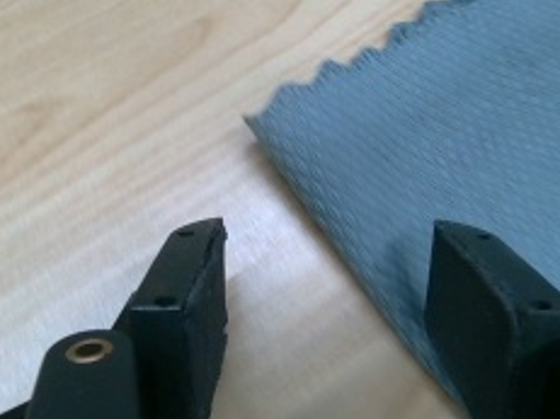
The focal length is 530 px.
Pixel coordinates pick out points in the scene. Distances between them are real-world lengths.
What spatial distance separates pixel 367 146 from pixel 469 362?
0.164ft

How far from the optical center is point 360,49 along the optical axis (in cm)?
14.3

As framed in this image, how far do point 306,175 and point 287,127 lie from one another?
1.3 cm

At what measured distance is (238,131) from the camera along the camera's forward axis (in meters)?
0.130

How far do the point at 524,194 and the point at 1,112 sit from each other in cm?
12.4

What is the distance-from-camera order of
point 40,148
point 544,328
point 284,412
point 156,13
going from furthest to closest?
point 156,13, point 40,148, point 284,412, point 544,328

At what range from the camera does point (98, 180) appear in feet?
0.404

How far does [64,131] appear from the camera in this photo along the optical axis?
12.9 cm

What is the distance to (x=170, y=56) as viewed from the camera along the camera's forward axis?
0.141 m

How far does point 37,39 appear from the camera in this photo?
143mm

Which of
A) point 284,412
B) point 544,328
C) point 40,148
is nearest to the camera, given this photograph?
point 544,328

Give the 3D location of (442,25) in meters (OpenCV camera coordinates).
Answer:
(0.044, -0.050, 0.145)

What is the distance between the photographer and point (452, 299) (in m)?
0.082

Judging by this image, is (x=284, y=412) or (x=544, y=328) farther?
(x=284, y=412)

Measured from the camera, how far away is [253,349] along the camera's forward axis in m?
0.106

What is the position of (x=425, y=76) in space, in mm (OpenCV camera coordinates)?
(35, -32, 127)

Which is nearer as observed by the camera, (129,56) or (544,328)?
(544,328)

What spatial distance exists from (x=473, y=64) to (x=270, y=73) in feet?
0.176

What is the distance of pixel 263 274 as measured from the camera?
11.4 cm

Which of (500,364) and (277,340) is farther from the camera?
(277,340)

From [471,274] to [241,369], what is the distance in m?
0.050

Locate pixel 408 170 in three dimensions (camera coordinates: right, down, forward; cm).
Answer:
(2.6, -0.8, 10.8)

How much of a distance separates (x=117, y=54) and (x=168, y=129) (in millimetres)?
29
